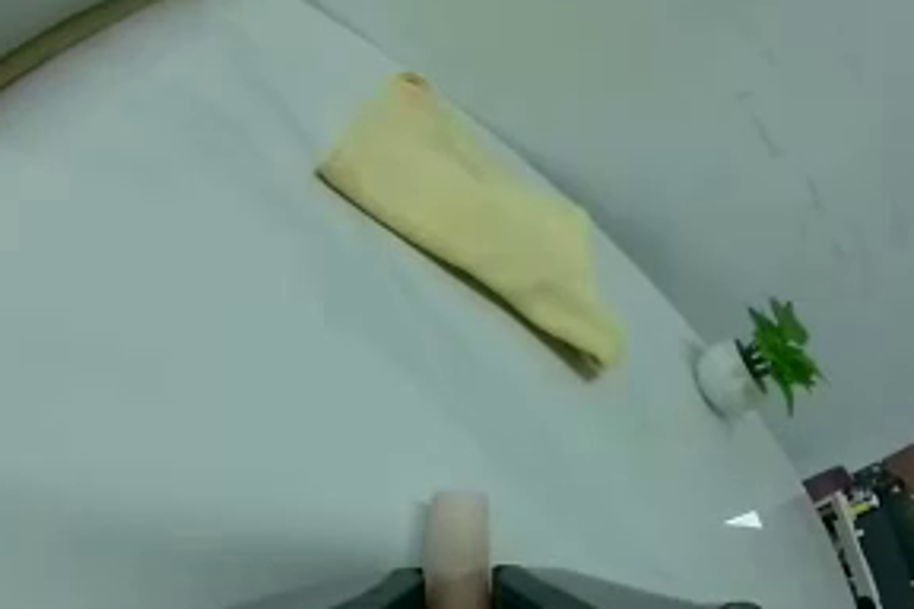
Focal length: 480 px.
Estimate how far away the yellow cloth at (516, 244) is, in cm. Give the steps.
Physical size: about 16.7 cm
Opposite edges: (359, 118), (620, 327)
Size in pixels = sqrt((620 - 359)^2 + (327 - 118)^2) = 334 px
Distance from the camera = focal length * physical size / size in pixels = 480 * 16.7 / 334 = 24.0 cm
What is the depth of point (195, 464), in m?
0.098
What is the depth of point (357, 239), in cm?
17.8
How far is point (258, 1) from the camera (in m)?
0.222
